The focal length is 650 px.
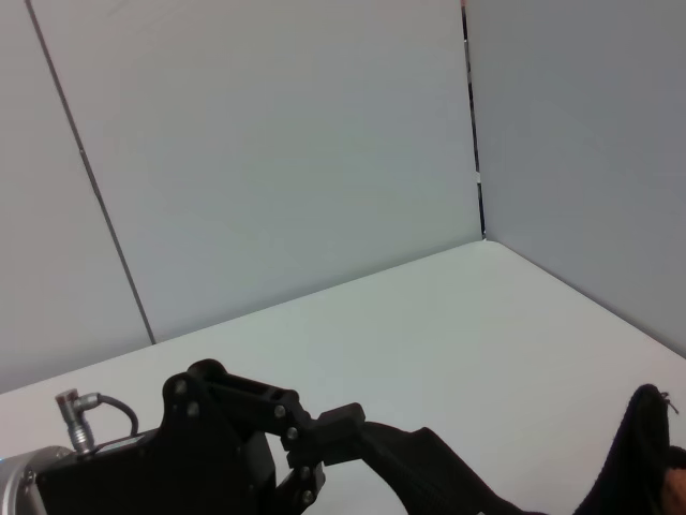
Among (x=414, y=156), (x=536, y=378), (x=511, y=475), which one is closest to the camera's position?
(x=511, y=475)

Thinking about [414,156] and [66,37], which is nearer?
[66,37]

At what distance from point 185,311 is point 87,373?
0.110 m

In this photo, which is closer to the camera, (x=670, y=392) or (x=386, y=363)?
(x=670, y=392)

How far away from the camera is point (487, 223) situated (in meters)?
0.755

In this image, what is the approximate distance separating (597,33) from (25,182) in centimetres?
49.6

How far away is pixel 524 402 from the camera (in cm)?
49.5

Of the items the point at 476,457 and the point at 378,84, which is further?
the point at 378,84

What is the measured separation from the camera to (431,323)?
24.23 inches

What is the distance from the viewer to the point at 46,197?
0.594 m

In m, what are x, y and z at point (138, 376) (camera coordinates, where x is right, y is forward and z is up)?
(-0.201, 0.621, -0.111)

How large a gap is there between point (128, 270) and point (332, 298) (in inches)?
8.22

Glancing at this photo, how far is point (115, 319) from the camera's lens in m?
0.661

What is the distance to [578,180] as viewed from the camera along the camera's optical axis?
574 mm

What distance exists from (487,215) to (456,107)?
13.2 centimetres

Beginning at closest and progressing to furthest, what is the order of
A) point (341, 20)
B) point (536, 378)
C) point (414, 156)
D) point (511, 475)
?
point (511, 475)
point (536, 378)
point (341, 20)
point (414, 156)

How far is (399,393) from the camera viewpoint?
1.738 feet

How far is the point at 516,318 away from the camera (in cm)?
60.1

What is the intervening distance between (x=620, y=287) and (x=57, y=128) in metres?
0.511

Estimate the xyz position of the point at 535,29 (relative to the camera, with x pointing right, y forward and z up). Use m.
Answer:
(0.160, 0.568, 0.199)

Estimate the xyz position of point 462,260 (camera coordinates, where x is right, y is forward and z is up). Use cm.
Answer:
(12.5, 72.4, -0.1)

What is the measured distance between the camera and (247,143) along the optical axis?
24.97 inches

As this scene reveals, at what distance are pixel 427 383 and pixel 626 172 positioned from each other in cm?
23.1
